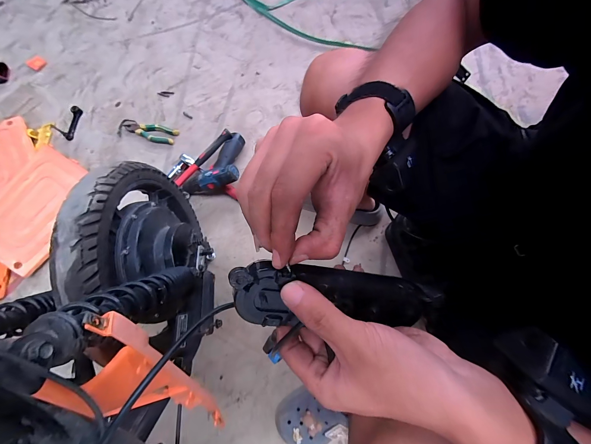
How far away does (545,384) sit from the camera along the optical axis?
0.161m

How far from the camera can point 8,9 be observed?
1.081 m

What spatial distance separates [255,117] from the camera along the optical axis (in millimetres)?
839

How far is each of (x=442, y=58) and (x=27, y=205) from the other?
3.398 feet

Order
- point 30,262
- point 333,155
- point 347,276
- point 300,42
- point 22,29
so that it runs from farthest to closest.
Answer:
point 22,29
point 300,42
point 30,262
point 347,276
point 333,155

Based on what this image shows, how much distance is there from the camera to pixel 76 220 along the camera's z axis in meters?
0.337

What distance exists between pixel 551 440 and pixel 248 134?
2.774 feet

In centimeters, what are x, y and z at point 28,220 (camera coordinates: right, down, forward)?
(-75.6, -0.4, 72.5)

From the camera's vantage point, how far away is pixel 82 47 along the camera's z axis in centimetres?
100.6

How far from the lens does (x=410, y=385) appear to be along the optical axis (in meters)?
0.148

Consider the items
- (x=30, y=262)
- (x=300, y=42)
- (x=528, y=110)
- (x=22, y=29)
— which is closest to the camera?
(x=30, y=262)

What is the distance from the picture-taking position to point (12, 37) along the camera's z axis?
40.54 inches

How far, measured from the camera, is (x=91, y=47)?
100.6cm

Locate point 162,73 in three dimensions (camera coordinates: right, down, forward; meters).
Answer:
(-0.478, -0.535, 0.922)

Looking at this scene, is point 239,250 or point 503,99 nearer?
point 239,250

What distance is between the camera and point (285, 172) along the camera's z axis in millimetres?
152

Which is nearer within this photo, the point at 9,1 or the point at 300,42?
the point at 300,42

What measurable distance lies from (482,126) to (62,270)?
0.550 m

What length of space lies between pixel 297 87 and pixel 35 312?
86.0cm

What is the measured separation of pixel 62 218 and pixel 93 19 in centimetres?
119.8

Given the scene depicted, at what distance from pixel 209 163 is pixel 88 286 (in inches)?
19.94

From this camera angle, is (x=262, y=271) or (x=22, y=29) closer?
(x=262, y=271)

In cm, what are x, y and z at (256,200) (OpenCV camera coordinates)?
(-2.4, -1.3, 15.8)
